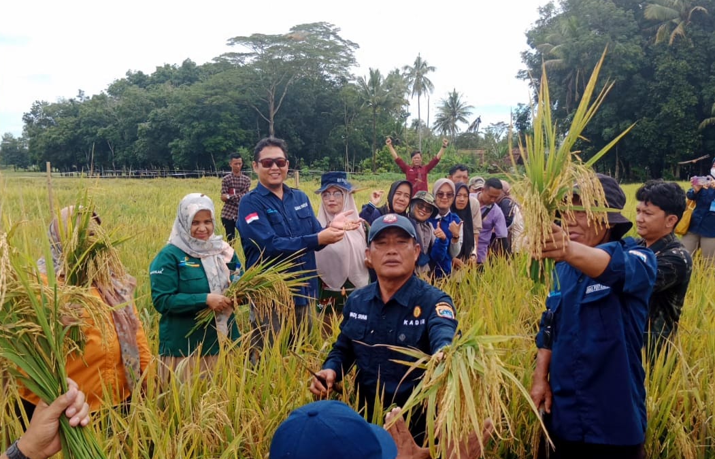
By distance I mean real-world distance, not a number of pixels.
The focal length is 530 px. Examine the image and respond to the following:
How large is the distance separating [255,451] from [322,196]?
245 cm

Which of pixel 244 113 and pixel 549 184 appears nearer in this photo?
pixel 549 184

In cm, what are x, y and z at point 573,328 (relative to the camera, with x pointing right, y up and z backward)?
(80, -36, -196)

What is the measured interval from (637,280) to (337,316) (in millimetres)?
2328

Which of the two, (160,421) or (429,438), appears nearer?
(429,438)

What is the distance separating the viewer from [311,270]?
3490 millimetres

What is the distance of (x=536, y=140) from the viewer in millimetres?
1611

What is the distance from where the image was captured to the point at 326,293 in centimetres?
405

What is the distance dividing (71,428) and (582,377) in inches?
65.1

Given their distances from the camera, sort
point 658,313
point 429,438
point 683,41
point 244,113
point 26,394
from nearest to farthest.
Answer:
point 429,438 < point 26,394 < point 658,313 < point 683,41 < point 244,113

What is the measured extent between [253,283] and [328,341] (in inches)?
21.3

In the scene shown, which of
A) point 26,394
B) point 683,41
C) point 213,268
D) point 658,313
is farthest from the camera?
point 683,41

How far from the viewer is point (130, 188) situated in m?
17.4

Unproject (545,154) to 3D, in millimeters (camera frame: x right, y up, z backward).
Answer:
(585, 233, -1639)

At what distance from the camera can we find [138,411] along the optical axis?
2.25 metres

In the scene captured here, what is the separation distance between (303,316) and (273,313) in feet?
1.03

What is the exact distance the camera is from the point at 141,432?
2.05 m

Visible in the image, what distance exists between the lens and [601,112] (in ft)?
97.2

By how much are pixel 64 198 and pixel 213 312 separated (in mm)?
10431

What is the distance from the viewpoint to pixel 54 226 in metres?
2.01

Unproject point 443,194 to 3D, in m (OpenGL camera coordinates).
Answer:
(0.85, 0.35, -5.23)

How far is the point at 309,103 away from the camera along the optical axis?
135 feet

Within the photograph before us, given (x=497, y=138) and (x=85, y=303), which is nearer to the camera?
(x=85, y=303)
